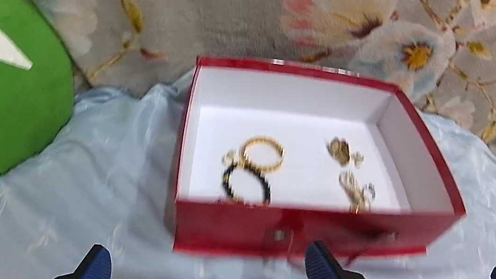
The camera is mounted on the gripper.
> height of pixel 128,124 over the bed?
Its height is 2.4 centimetres.
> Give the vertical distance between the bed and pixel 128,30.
Its height is 13.2 centimetres.
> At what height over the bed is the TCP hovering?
The drop is 14.8 centimetres.
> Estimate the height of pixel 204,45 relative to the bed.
It's 10.5 centimetres up.
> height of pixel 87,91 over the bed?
It's 1.9 centimetres up.
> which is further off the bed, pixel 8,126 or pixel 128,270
Pixel 8,126 is higher.
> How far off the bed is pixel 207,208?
It's 7.7 centimetres up.
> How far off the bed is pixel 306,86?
Its height is 7.8 centimetres.
